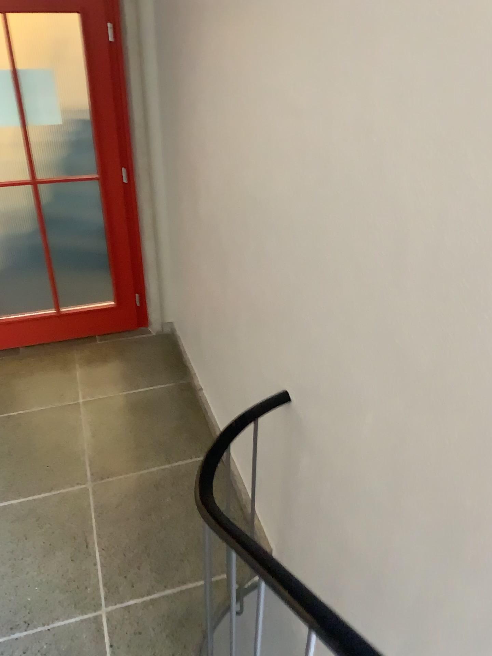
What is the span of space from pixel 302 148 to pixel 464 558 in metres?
1.01

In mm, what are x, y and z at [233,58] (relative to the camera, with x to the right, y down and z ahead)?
(-46, -890, 1821)

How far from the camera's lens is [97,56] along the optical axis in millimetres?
2990

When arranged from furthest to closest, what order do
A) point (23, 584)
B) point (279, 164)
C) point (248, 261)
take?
point (23, 584), point (248, 261), point (279, 164)

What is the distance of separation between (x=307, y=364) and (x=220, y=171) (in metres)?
0.98

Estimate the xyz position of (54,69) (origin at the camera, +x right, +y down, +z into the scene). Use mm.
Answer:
(-1061, -1411, 3002)

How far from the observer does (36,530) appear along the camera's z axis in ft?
7.93

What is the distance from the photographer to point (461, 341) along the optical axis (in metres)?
0.93

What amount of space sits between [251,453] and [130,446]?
1.04 m

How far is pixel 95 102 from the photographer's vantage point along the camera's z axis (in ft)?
10.2

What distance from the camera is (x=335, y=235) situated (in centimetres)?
131

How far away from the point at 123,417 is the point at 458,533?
7.72ft

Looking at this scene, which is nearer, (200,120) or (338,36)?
(338,36)

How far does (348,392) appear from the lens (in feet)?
4.48

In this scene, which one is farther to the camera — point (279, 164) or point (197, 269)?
point (197, 269)

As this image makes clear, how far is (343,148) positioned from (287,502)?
128cm

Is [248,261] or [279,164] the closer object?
[279,164]

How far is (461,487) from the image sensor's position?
3.23 feet

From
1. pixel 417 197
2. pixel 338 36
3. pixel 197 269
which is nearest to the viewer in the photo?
pixel 417 197

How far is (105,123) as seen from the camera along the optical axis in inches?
125

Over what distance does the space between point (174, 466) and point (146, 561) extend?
0.55 metres

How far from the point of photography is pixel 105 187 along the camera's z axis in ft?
11.0

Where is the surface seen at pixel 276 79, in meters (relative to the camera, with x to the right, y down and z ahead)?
(0.08, -0.68, 1.51)
